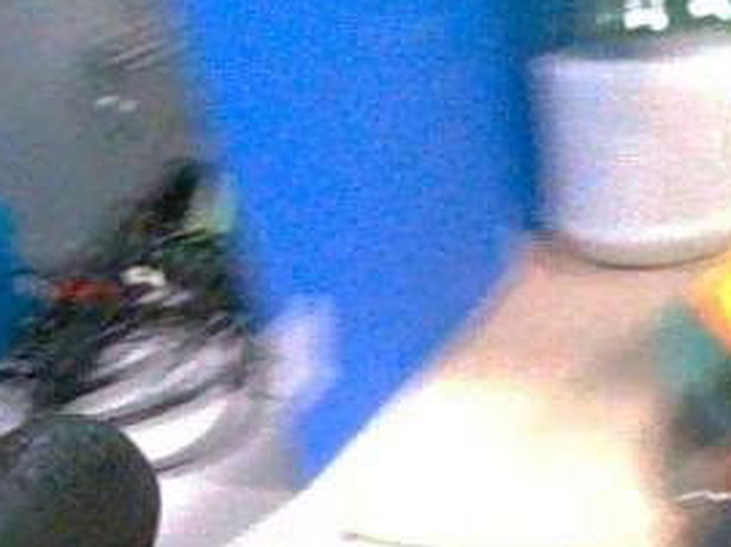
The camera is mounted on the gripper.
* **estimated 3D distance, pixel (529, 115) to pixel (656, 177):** 7.3 centimetres
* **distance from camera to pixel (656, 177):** 52.8 centimetres
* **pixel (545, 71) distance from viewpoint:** 55.5 centimetres
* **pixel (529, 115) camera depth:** 56.2 centimetres
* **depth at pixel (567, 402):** 42.1 centimetres
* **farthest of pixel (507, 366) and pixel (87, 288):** pixel (87, 288)
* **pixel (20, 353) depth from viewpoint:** 53.4 centimetres
